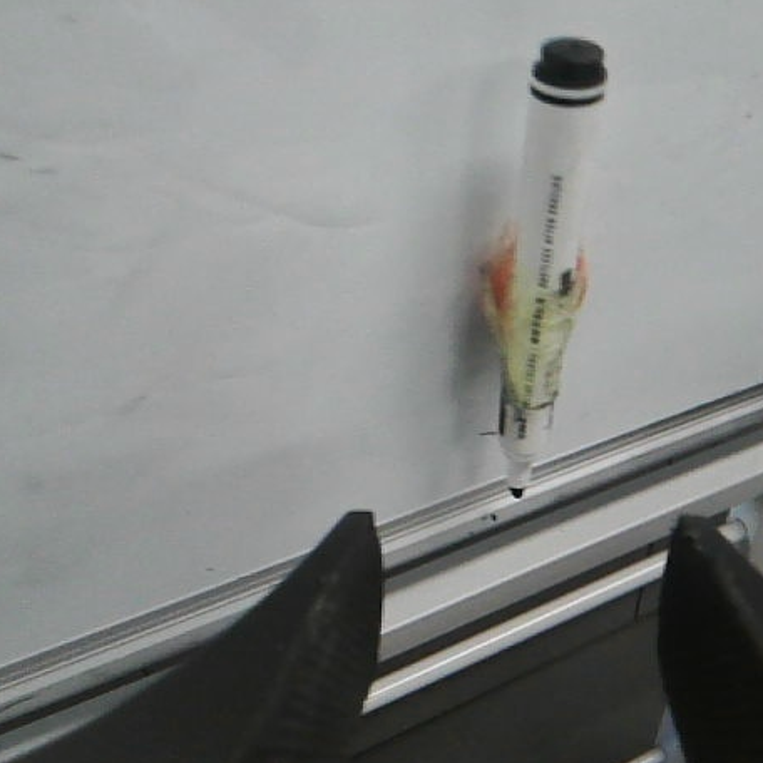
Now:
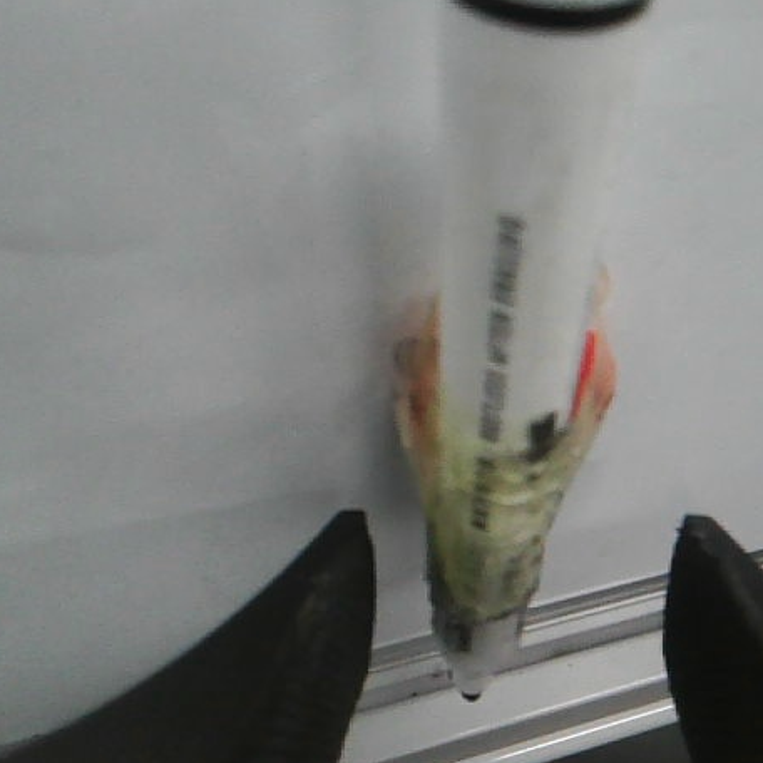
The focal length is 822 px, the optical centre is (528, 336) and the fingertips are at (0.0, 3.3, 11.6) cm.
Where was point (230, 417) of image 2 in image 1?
[394, 315]
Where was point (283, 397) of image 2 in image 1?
[422, 302]
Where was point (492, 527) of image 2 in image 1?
[541, 341]
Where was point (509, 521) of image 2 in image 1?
[549, 336]
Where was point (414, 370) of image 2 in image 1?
[493, 274]
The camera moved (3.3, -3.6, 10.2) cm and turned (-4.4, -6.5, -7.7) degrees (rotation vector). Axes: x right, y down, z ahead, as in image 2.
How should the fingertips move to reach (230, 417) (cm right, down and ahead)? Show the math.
In image 1: (394, 315)
Lens distortion: small
Without the rotation = (394, 315) rotated by (4.4, 6.5, 7.7) degrees = (496, 241)
Disparity in x = 496 - 230 = 266 px
Pixels from centre = 496 - 528 = -32 px
Depth = (focal length * move right - pixels from centre * move ahead) / disparity = (822 * 3.3 - (-32) * 10.2) / 266 = (2712.6 - (-326.4)) / 266 = 3039 / 266 = 11.4 cm
Right of the camera = (x - centre x) * depth / focal length = (230 - 528) * 11.4 / 822 = -4.1 cm
Down from the camera = (y - centre y) * depth / focal length = (417 - 336) * 11.4 / 822 = 1.1 cm
From the fingertips = (right, down, depth) - fingertips = (-4.1, 1.1, 11.4) - (0.0, 3.3, 11.6) = (-4.1, -2.2, -0.2) cm
Is that point where the fingertips would close? no
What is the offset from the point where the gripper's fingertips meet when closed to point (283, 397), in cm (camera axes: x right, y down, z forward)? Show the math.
In image 1: (422, 302)
Lens distortion: small
Without the rotation = (422, 302) rotated by (4.4, 6.5, 7.7) degrees = (525, 231)
Disparity in x = 525 - 283 = 242 px
Pixels from centre = 525 - 528 = -3 px
Depth = (focal length * move right - pixels from centre * move ahead) / disparity = (822 * 3.3 - (-3) * 10.2) / 242 = (2712.6 - (-30.6)) / 242 = 2743.2 / 242 = 11.3 cm
Right of the camera = (x - centre x) * depth / focal length = (283 - 528) * 11.3 / 822 = -3.4 cm
Down from the camera = (y - centre y) * depth / focal length = (397 - 336) * 11.3 / 822 = 0.8 cm
From the fingertips = (right, down, depth) - fingertips = (-3.4, 0.8, 11.3) - (0.0, 3.3, 11.6) = (-3.4, -2.5, -0.3) cm
Is that point where the fingertips would close? no
